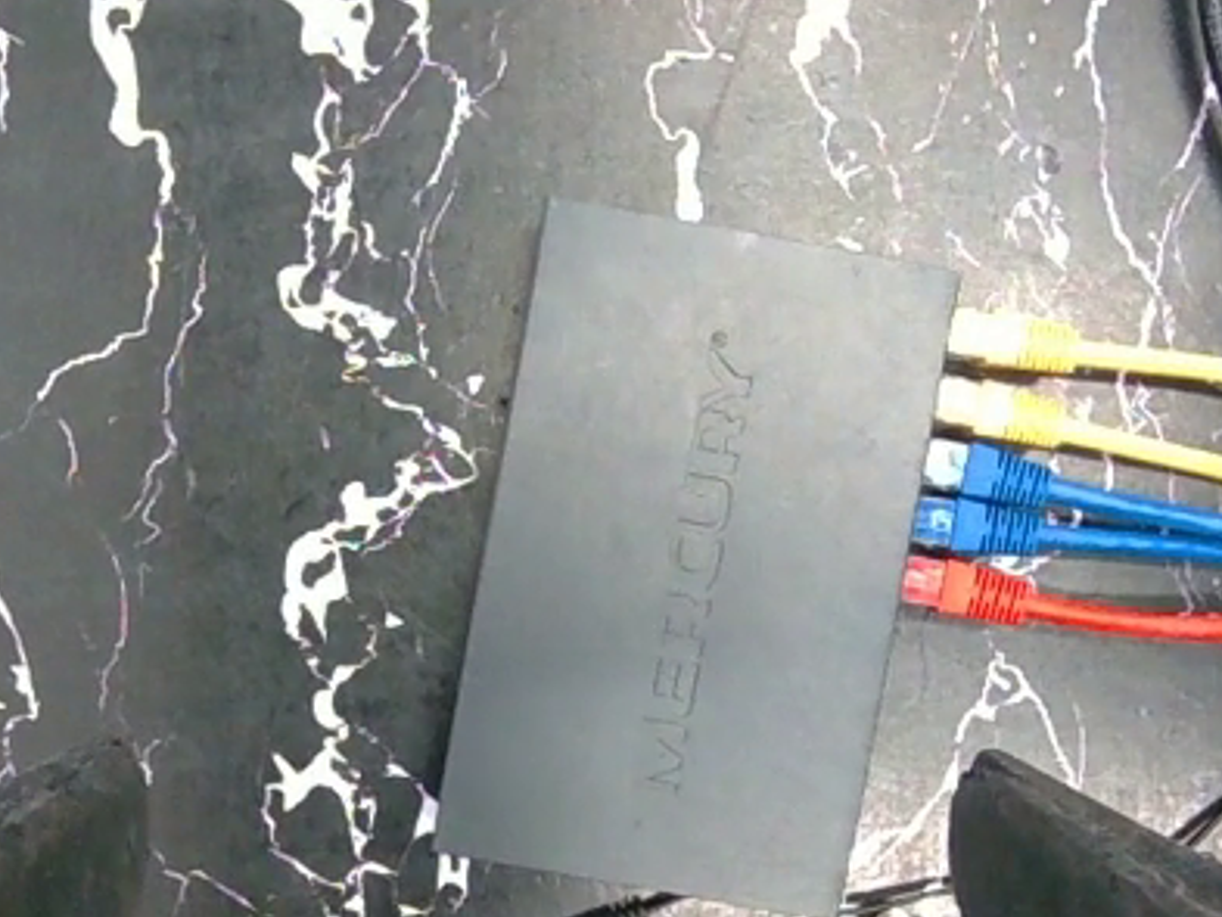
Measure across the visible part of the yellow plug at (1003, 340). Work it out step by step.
Actual size ≈ 3.1 cm
Endpoints: (953, 332), (1076, 352)
Size in the image = √((1076 - 953)² + (352 - 332)²) = 125 px
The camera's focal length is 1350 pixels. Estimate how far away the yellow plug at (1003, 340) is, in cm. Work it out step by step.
Distance = focal length · actual size / size in the image = 1350 · 3.1 / 125 = 33.5 cm
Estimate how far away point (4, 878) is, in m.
0.113
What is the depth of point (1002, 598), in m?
0.328
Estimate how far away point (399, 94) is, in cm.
33.8
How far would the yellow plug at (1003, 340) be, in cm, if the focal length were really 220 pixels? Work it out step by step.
Distance = focal length · actual size / size in the image = 220 · 3.1 / 125 = 5.5 cm
